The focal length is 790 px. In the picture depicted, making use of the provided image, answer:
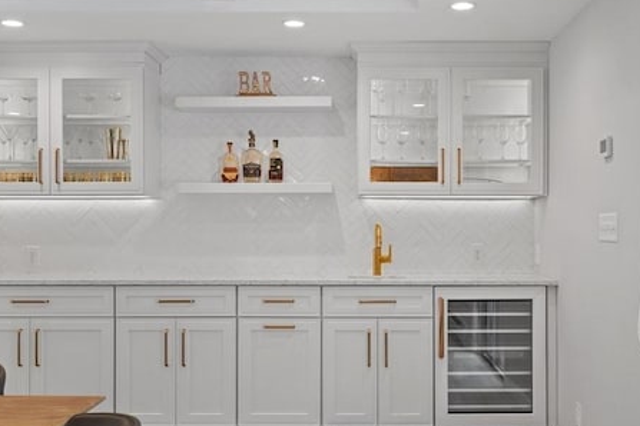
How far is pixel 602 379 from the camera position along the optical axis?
3664 millimetres

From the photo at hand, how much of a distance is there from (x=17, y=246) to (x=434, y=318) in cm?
278

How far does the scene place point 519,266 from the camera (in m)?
5.13

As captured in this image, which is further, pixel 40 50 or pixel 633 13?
pixel 40 50

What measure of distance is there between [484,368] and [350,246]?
3.98 feet

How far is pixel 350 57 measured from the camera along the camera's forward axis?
5.22m

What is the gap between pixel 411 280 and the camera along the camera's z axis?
460 cm

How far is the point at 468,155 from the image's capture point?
15.9ft

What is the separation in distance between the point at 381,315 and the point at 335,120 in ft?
4.53

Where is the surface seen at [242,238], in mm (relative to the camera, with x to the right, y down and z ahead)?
(-509, 167, 5286)

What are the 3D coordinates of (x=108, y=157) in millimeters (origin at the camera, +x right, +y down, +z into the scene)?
(-1301, -338, 4996)

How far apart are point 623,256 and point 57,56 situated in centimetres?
351

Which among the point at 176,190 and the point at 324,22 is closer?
the point at 324,22

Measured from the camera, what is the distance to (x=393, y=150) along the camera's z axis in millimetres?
4901

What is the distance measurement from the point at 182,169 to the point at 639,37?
309 cm

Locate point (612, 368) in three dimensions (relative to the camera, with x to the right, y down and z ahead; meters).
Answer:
(1.33, 0.71, 3.51)

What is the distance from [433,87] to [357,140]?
58cm

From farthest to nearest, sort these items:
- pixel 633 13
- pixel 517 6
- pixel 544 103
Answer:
pixel 544 103
pixel 517 6
pixel 633 13

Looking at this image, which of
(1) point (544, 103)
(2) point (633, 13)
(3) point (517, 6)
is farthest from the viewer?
(1) point (544, 103)

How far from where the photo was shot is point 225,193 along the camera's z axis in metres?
5.20

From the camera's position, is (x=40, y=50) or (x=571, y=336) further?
(x=40, y=50)

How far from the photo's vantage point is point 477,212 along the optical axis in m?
5.16

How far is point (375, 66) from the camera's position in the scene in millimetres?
4870
